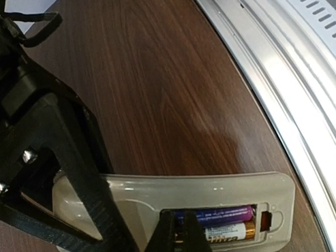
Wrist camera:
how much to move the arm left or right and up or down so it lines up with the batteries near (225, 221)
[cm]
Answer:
right: 2.3 / down: 0.8
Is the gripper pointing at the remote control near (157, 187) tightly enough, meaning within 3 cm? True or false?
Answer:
true
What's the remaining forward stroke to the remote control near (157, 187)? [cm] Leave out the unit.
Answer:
1.2
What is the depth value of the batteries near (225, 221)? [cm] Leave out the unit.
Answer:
10.1
